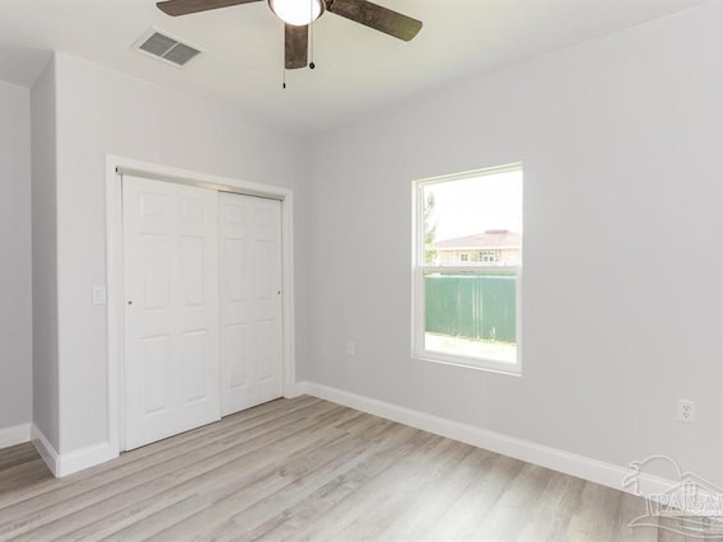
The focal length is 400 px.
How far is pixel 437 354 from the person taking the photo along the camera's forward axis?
3327mm

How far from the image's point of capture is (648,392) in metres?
2.32

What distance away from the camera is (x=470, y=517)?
7.04 feet

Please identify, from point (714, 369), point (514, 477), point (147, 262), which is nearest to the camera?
point (714, 369)

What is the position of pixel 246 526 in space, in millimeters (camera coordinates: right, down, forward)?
(-593, 1313, 2055)

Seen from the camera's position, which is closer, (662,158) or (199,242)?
(662,158)

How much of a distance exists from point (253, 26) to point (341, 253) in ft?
6.77

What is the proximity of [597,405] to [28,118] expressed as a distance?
4.48 metres

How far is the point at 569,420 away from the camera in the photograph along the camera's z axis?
259 cm

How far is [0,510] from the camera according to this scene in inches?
84.8

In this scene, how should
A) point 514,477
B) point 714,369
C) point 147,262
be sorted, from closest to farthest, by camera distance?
point 714,369
point 514,477
point 147,262

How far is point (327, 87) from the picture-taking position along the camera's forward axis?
307cm

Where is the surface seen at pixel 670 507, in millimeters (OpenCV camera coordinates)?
(1696, 1298, 2218)

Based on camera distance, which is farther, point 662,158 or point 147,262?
point 147,262

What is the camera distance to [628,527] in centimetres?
205

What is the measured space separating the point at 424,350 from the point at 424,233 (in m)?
1.00

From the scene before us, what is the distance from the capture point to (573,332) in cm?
258

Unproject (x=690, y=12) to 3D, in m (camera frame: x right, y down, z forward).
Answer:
(1.77, -1.40, 2.18)

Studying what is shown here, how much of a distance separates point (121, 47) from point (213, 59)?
54 centimetres

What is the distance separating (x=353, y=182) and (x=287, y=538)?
9.29 ft

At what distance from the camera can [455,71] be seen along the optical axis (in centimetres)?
286

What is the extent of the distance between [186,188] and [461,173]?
219cm

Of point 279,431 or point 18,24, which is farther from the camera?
point 279,431
